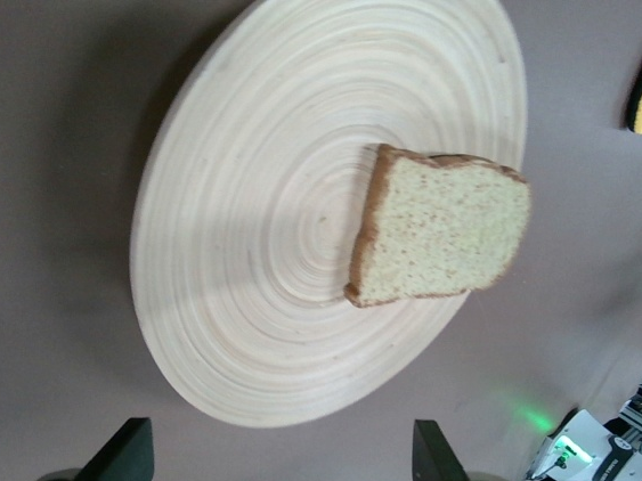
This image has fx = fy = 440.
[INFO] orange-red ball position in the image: Not in the image
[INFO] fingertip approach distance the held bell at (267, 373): Held bell not visible
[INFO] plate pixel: (251, 251)
